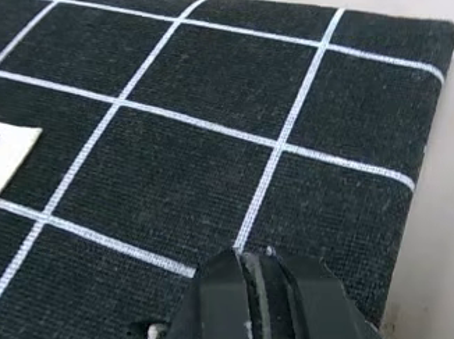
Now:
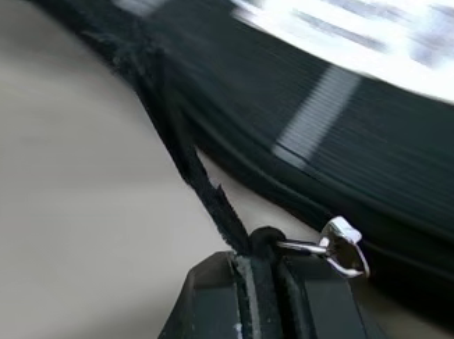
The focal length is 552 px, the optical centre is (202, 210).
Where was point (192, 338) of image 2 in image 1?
on the gripper
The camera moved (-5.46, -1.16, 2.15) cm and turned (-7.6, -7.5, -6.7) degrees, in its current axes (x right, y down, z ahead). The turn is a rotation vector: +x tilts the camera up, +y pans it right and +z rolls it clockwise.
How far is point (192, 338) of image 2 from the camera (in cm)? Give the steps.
Same point in image 1: it moves with the camera, so can't triangulate
Depth ≈ 6.7 cm
